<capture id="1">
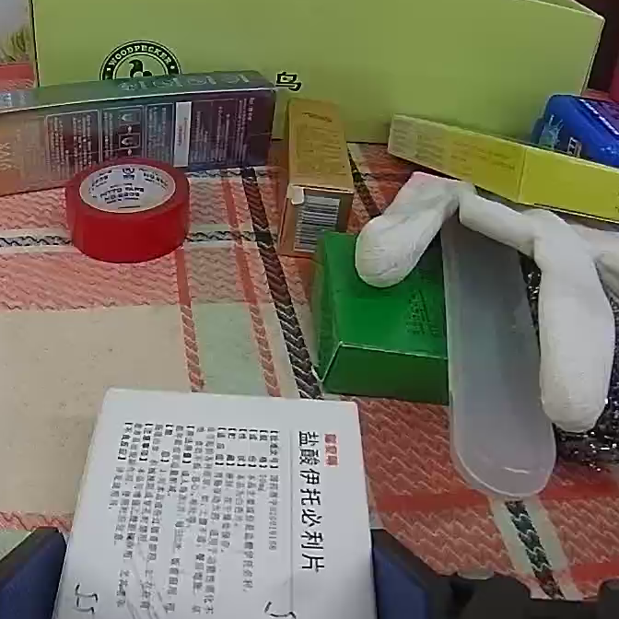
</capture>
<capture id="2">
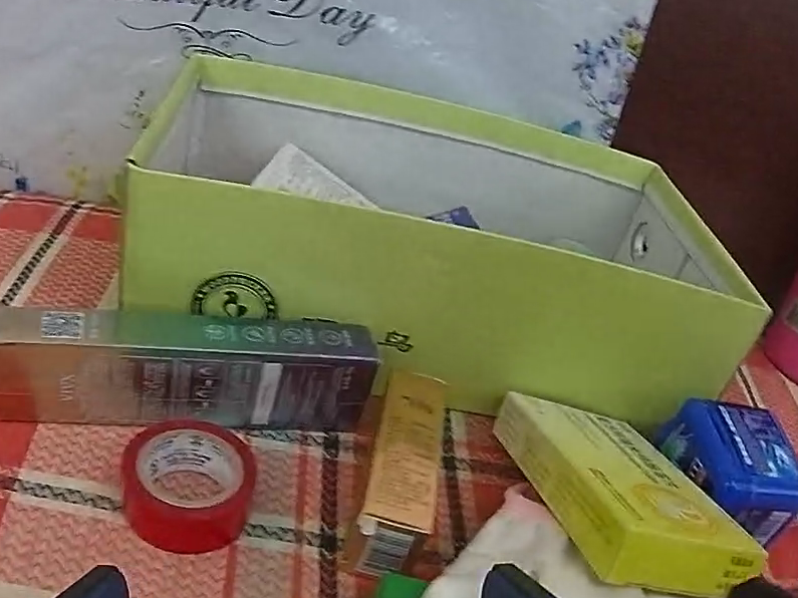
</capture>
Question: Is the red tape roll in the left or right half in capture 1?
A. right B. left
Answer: B

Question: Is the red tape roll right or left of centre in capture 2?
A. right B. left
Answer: B

